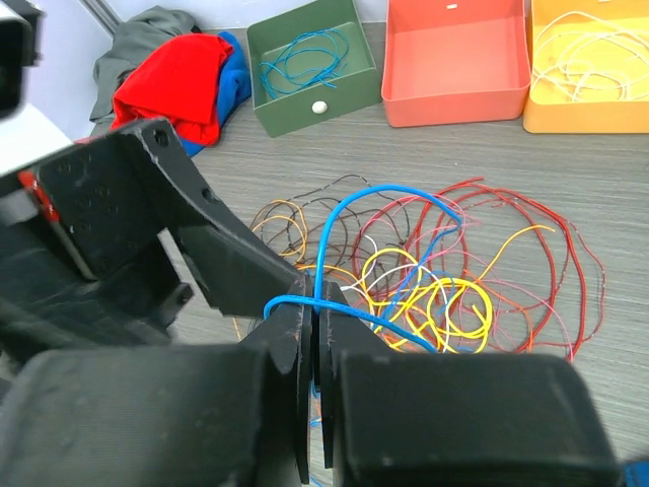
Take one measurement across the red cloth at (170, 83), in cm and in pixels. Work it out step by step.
Actual size ≈ 14.3 cm
Edge pixels: (128, 77), (217, 91)
Apparent size = √((217 − 128)² + (91 − 77)²) = 90 px
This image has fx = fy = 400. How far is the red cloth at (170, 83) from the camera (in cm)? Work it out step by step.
Distance from the camera = focal length × actual size / apparent size = 400 × 14.3 / 90 = 63.6 cm
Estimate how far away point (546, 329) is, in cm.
41.9
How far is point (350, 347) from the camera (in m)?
0.084
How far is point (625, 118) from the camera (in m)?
0.452
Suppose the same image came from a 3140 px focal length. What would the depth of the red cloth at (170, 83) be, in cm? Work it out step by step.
Distance from the camera = focal length × actual size / apparent size = 3140 × 14.3 / 90 = 498.9 cm
